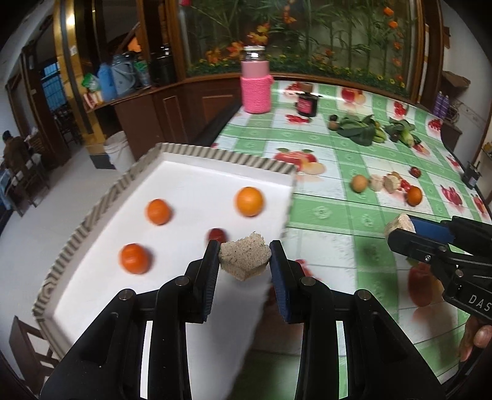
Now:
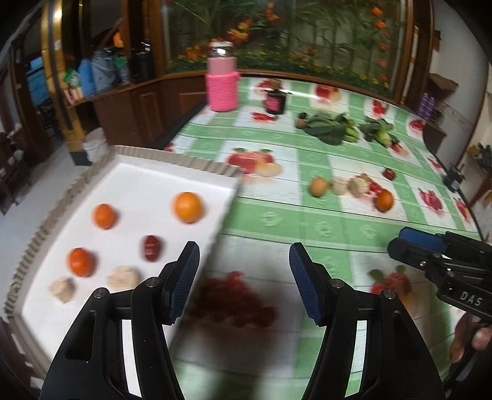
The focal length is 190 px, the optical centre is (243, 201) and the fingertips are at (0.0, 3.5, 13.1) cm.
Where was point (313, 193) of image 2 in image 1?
[354, 189]
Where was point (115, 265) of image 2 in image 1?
[173, 260]
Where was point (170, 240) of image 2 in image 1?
[233, 233]
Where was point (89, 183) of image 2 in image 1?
[134, 179]
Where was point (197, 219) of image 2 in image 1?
[259, 213]
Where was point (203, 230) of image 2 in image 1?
[267, 223]
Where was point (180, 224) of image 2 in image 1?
[242, 218]
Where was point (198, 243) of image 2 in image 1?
[263, 235]
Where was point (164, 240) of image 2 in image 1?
[227, 233]
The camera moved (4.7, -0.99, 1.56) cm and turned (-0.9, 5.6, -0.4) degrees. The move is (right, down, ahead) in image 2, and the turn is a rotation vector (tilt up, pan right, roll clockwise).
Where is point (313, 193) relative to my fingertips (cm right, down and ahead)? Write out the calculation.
In image 1: (354, 189)
Lens distortion: too large to triangulate
Depth by eye ~ 24.6 cm
Right of the camera ~ 9.4 cm
Down from the camera ~ -1.1 cm
From the fingertips = (right, down, depth) - fingertips = (9.4, -1.1, 24.6) - (0.0, 3.5, 13.1) = (9.4, -4.6, 11.5) cm
Between the fingers? no
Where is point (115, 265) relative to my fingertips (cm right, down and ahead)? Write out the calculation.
In image 1: (173, 260)
Lens distortion: too large to triangulate
Depth by eye ~ 16.1 cm
Right of the camera ~ -13.8 cm
Down from the camera ~ 6.9 cm
From the fingertips = (right, down, depth) - fingertips = (-13.8, 6.9, 16.1) - (0.0, 3.5, 13.1) = (-13.8, 3.4, 3.0) cm
Between the fingers? no
